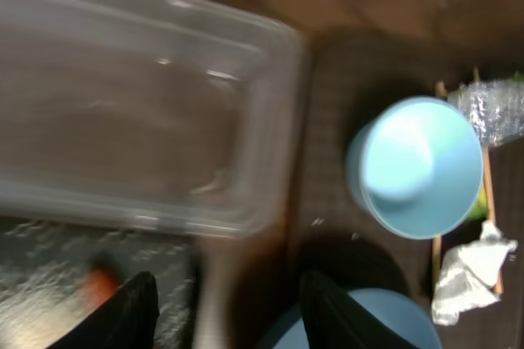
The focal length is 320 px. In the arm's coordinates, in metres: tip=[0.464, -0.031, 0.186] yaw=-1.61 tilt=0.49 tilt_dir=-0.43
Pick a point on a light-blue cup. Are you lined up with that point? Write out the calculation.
Light-blue cup: at (413, 160)
Going straight down, the gripper lands at: (185, 210)
Offset right in the image: about 0.225 m
Offset up in the image: about 0.048 m
Image right, in the arm's axes = (cos(yaw), sin(yaw)) = (cos(-1.61), sin(-1.61)) = (-0.039, -0.999)
Image up, in the arm's axes = (-sin(yaw), cos(yaw)) = (0.999, -0.039)
Move = offset right * image right + offset up * image up = 0.225 * (-0.039, -0.999) + 0.048 * (0.999, -0.039) = (0.039, -0.227) m
New position = tip + move = (0.464, -0.031) + (0.039, -0.227) = (0.503, -0.258) m
Length of the move = sqrt(0.039^2 + (-0.227)^2) = 0.230 m
Lined up (within 0.02 m)? 0.230 >= 0.02, so no
